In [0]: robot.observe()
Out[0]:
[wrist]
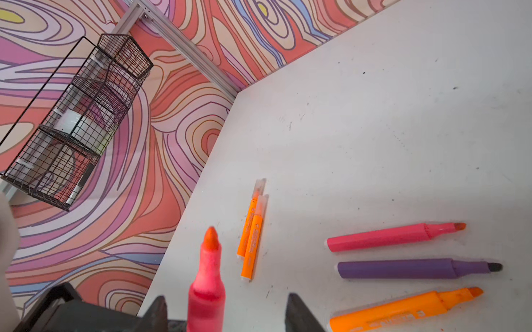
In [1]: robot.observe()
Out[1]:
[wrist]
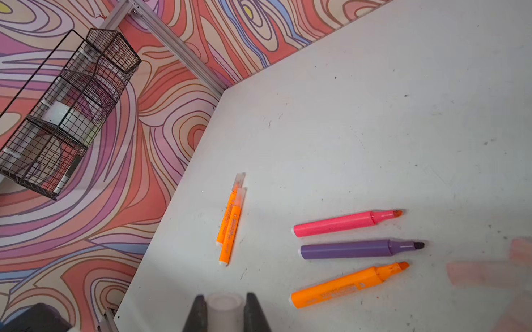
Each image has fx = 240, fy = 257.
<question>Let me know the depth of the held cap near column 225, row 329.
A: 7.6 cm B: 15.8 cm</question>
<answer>A</answer>
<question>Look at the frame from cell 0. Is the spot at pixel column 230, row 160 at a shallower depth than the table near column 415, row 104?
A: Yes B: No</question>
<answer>B</answer>
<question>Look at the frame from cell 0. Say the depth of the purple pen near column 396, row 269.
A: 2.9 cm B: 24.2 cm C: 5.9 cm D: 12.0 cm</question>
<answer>B</answer>
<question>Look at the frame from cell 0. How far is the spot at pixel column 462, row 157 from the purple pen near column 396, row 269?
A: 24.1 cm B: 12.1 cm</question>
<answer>B</answer>
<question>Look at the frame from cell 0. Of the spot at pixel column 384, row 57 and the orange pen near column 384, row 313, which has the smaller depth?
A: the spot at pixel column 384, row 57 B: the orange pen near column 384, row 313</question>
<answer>B</answer>
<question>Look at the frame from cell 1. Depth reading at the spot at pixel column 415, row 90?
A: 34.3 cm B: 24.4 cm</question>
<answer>A</answer>
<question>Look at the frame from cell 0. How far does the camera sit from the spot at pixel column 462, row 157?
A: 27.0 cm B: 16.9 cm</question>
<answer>A</answer>
